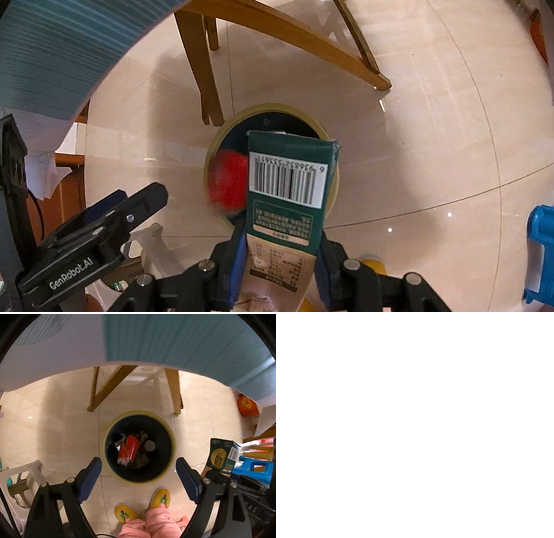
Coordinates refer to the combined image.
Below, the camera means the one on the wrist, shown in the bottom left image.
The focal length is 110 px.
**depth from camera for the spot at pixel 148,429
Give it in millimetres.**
446 mm

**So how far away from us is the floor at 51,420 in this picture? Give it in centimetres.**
50.5 cm

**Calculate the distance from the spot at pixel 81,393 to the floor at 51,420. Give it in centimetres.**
26.3 cm

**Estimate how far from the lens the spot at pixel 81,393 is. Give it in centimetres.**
56.0 cm

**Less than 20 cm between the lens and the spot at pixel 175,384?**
no

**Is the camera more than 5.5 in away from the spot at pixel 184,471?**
no

